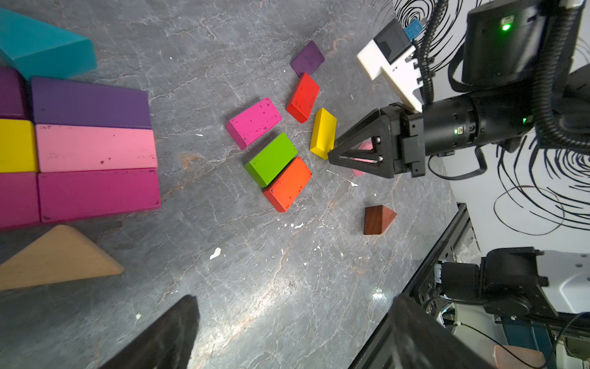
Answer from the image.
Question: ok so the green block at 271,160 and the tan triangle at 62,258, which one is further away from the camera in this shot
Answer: The green block

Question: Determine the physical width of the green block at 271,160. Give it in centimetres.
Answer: 2.9cm

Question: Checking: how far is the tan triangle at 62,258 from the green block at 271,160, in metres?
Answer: 0.162m

